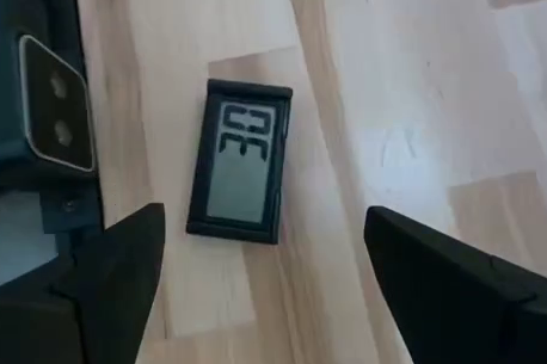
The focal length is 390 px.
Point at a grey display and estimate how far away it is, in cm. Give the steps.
Position in the image: (241, 161)
Endpoints: (231, 237), (249, 82)
Apparent size = √((249 − 231)² + (237 − 82)²) = 156 px
True size ≈ 6.5 cm
Depth = focal length × true size ÷ apparent size = 390 × 6.5 ÷ 156 = 16.2 cm
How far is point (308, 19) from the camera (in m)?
0.18
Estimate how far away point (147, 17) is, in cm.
18.4
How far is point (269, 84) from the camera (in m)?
0.17
